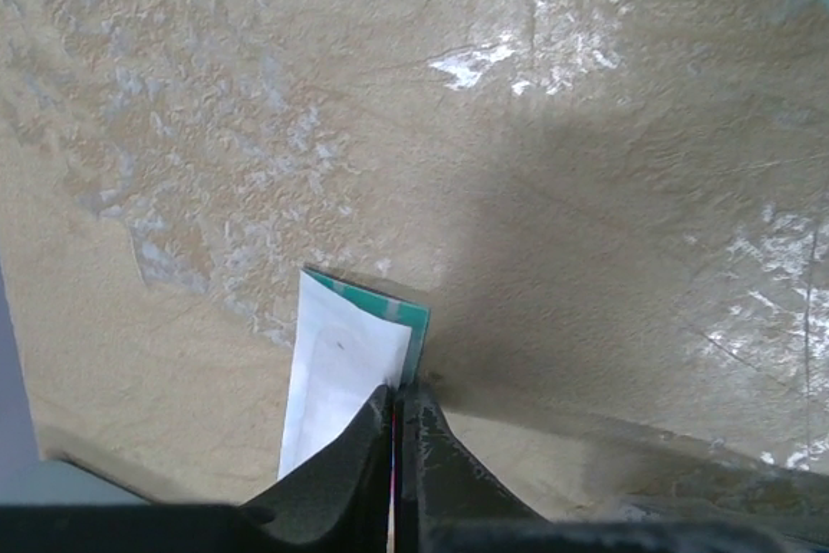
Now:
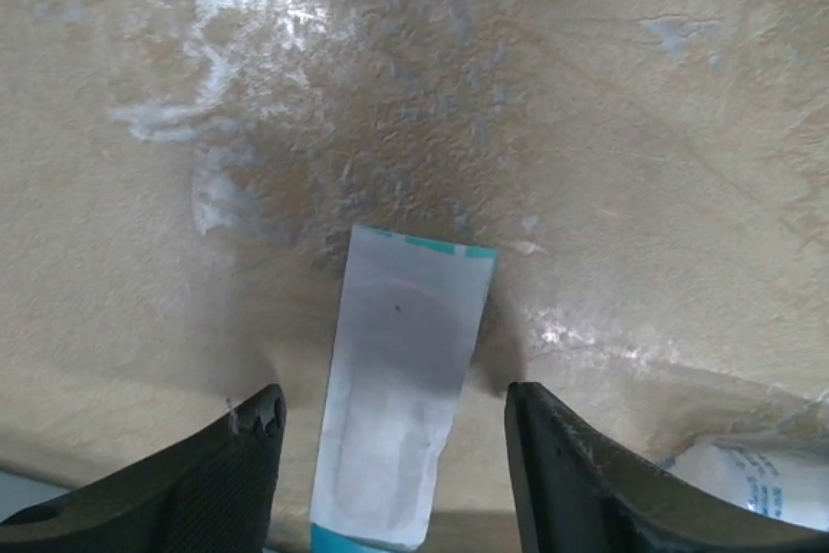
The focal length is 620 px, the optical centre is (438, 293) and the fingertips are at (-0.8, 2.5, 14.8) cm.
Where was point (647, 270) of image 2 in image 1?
[514, 309]
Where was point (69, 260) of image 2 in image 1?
[76, 310]
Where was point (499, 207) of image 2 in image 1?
[352, 252]
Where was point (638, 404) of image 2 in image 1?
[554, 452]
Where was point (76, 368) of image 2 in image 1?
[99, 391]
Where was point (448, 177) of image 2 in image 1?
[304, 228]
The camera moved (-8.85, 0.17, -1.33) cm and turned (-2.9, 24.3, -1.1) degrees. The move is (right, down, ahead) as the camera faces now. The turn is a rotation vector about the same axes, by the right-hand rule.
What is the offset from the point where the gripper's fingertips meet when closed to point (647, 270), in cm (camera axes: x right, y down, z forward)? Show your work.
Same point in image 1: (514, 309)
Lens distortion: small
With the camera's turn undone = (514, 309) rotated by (2.9, -24.3, 1.1) degrees = (245, 276)
Parallax in x = 245 − 647 = -402 px
Pixels from centre = 245 − 438 = -193 px
Depth = (focal length × move right − pixels from centre × move ahead) ÷ parallax = (620 × (-8.85) − (-193) × (-1.33)) ÷ (-402) = (-5487 − 256.69) ÷ (-402) = -5743.69 ÷ (-402) = 14.3 cm
Right of the camera = (x − centre x) × depth ÷ focal length = (647 − 438) × 14.3 ÷ 620 = 4.8 cm
Down from the camera = (y − centre y) × depth ÷ focal length = (270 − 293) × 14.3 ÷ 620 = -0.5 cm
Offset = (right, down, depth) − fingertips = (4.8, -0.5, 14.3) − (-0.8, 2.5, 14.8) = (5.6, -3.0, -0.5) cm
Between the fingers? no
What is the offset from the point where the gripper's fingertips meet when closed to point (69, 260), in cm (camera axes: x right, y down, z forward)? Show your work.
Same point in image 1: (76, 310)
Lens distortion: small
With the camera's turn undone = (76, 310) rotated by (2.9, -24.3, 1.1) degrees = (-434, 265)
Parallax in x = -434 − 69 = -503 px
Pixels from centre = -434 − 438 = -872 px
Depth = (focal length × move right − pixels from centre × move ahead) ÷ parallax = (620 × (-8.85) − (-872) × (-1.33)) ÷ (-503) = (-5487 − 1159.76) ÷ (-503) = -6646.76 ÷ (-503) = 13.2 cm
Right of the camera = (x − centre x) × depth ÷ focal length = (69 − 438) × 13.2 ÷ 620 = -7.9 cm
Down from the camera = (y − centre y) × depth ÷ focal length = (260 − 293) × 13.2 ÷ 620 = -0.7 cm
Offset = (right, down, depth) − fingertips = (-7.9, -0.7, 13.2) − (-0.8, 2.5, 14.8) = (-7.1, -3.2, -1.6) cm
Between the fingers? no
